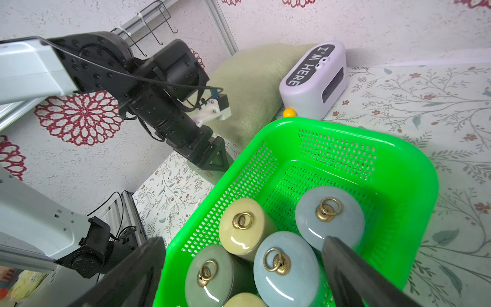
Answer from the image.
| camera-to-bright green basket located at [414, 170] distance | 20.7 cm |
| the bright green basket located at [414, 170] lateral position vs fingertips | 20.5 cm to the right |
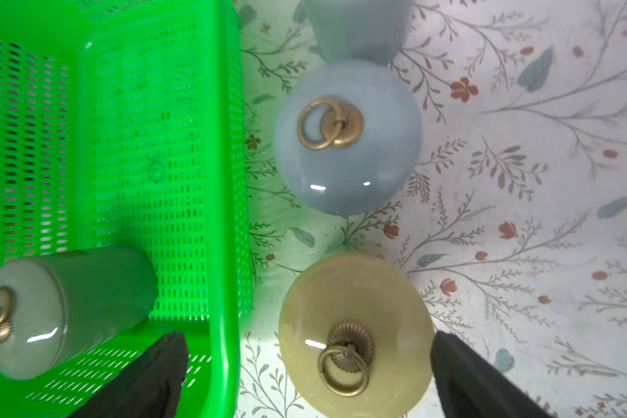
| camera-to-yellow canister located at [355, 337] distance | 12.2 cm |
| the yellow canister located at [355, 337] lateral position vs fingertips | 2.1 cm to the right |
